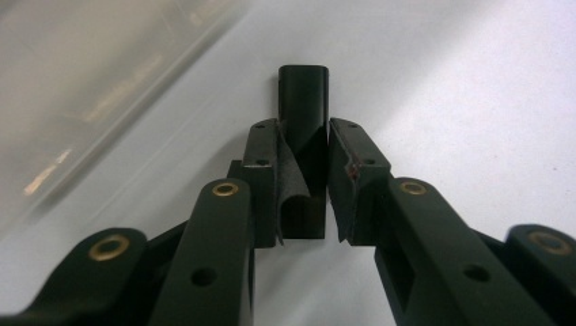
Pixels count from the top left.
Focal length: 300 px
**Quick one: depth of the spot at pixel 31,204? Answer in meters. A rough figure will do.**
Approximately 0.11 m.

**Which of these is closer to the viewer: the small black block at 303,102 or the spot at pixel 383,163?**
I'd say the spot at pixel 383,163.

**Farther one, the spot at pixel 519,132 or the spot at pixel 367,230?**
The spot at pixel 519,132 is the farther one.

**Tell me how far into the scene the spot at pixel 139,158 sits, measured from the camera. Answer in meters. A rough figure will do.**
Depth: 0.11 m.

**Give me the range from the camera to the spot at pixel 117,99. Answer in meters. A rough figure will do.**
Maybe 0.11 m.

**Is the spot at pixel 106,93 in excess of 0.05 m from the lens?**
Yes.

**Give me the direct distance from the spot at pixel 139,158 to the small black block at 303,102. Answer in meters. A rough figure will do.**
Roughly 0.06 m.

